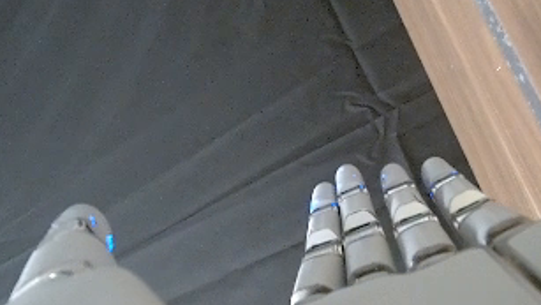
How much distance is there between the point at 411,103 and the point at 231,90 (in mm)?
284

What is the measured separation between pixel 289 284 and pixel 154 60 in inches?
16.93

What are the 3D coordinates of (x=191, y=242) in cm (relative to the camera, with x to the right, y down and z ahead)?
(-12.2, 13.2, 62.6)

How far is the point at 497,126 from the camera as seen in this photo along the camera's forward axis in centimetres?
33.1

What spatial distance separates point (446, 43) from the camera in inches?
15.23

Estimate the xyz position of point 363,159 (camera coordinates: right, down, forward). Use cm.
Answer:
(13.5, 1.0, 54.7)

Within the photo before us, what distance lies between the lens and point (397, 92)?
0.545 m

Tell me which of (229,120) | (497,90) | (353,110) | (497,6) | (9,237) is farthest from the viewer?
(9,237)

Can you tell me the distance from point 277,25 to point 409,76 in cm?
22.6

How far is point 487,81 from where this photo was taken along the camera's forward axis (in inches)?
12.39

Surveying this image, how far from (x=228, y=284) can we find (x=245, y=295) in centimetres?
3.2

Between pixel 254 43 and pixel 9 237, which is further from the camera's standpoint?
pixel 9 237

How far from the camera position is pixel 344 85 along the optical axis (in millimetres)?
578

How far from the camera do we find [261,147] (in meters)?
0.612

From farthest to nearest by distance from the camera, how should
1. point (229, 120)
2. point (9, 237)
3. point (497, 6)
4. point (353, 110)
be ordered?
point (9, 237) → point (229, 120) → point (353, 110) → point (497, 6)

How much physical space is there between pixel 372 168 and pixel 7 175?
0.700 meters

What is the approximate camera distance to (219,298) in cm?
59.1

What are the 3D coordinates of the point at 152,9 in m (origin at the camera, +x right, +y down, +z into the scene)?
(-0.207, -0.233, 0.750)

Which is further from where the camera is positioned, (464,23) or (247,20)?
(247,20)

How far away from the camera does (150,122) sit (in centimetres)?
70.1

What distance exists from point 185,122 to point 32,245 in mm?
357

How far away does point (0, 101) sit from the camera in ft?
2.827

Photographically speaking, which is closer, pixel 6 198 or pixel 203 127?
pixel 203 127
